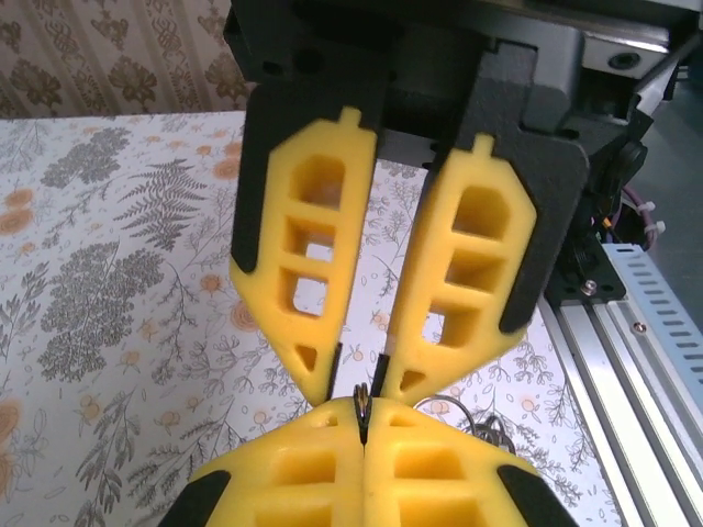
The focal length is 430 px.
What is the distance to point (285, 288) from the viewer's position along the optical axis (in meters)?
0.096

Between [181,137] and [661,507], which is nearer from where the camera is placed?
[661,507]

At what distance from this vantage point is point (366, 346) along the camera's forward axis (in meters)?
0.357

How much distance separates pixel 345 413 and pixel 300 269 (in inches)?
1.19

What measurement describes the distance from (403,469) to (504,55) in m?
0.078

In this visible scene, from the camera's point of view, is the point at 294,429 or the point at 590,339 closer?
the point at 294,429

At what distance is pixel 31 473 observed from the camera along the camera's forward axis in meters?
0.294

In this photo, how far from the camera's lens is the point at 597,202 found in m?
0.373

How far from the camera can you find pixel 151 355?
35.4 cm

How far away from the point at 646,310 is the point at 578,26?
375 mm

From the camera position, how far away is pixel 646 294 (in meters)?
0.389

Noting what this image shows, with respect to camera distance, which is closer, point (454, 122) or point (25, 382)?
point (454, 122)

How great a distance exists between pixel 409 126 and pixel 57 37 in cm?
67.4

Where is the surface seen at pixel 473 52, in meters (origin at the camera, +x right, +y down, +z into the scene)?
(0.024, -0.042, 0.085)

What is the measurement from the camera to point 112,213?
1.532 feet

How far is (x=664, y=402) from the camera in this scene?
0.323 m

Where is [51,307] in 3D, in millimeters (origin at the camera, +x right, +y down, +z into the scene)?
(-277, 40, 386)

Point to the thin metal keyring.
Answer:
(361, 400)
